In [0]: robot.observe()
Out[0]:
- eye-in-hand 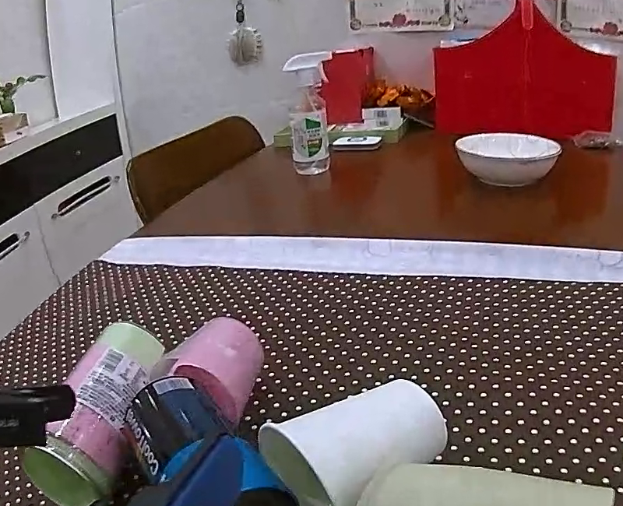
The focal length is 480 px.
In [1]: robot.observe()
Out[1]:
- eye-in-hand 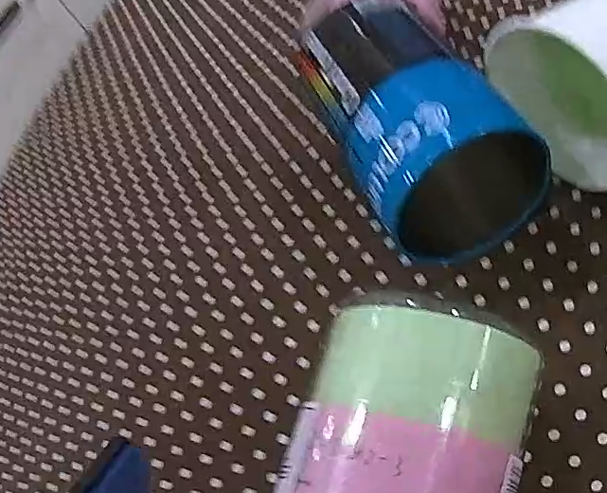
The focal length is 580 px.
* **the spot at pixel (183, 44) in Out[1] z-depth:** 42.6 cm
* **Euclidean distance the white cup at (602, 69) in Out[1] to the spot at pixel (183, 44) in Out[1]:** 33.6 cm
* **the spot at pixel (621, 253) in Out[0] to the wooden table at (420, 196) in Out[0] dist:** 30.7 cm
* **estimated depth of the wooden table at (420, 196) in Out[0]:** 69.1 cm
